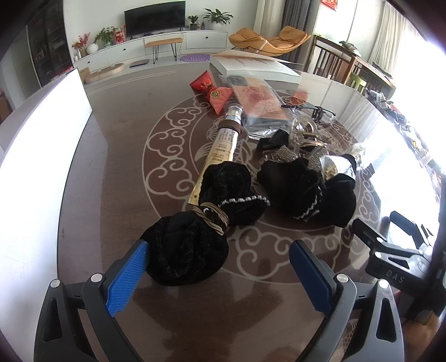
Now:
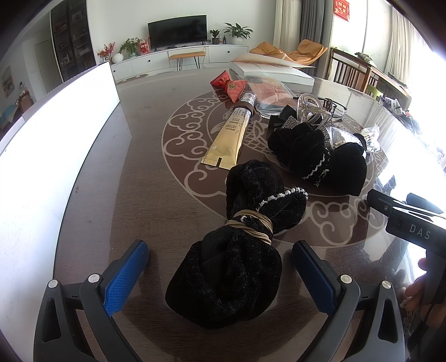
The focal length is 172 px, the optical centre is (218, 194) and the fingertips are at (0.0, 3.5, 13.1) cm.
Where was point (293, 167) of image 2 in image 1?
[284, 208]
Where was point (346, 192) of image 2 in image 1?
[332, 224]
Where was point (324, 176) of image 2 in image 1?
[313, 215]
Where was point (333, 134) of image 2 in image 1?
[325, 161]
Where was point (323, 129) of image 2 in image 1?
[315, 159]
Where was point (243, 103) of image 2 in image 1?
[229, 122]
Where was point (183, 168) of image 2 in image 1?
[170, 210]
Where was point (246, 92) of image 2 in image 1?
[231, 105]
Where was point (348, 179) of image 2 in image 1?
[337, 217]
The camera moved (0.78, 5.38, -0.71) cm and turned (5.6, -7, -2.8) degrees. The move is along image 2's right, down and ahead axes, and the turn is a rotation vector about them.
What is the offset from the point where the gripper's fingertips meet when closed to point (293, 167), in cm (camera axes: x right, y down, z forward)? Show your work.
Same point in image 1: (284, 208)
Lens distortion: small
With the camera's turn undone = (284, 208) rotated by (-5.6, 7, 2.8) degrees = (309, 230)
Parallax in y = 230 − 167 = 63 px
Pixels from centre = 230 − 194 = 36 px
Depth = (focal length × move down − pixels from centre × move ahead) ÷ parallax = (172 × 5.38 − 36 × (-0.71)) ÷ 63 = (925.36 − (-25.56)) ÷ 63 = 950.92 ÷ 63 = 15.1 cm
Right of the camera ≈ 7.2 cm
Down from the camera ≈ -2.6 cm
From the fingertips = (right, down, depth) − fingertips = (7.2, -2.6, 15.1) − (0.0, 3.5, 13.1) = (7.2, -6.1, 2.0) cm
If I closed now, would that point be between the fingertips? no
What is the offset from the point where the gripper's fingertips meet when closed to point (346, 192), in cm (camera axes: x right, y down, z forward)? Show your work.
Same point in image 1: (332, 224)
Lens distortion: too large to triangulate
Depth by eye ≈ 13.8 cm
Right of the camera ≈ 12.8 cm
Down from the camera ≈ -0.2 cm
From the fingertips = (right, down, depth) − fingertips = (12.8, -0.2, 13.8) − (0.0, 3.5, 13.1) = (12.8, -3.7, 0.7) cm
If I closed now, would that point be between the fingertips? no
